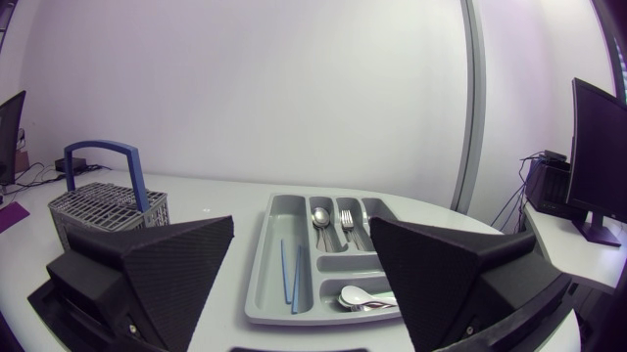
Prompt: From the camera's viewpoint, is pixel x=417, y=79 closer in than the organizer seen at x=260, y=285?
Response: Nope

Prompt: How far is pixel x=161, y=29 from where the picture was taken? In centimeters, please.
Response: 66.4 cm

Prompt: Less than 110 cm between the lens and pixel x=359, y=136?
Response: Yep

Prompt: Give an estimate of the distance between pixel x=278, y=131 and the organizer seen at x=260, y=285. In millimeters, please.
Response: 586 mm

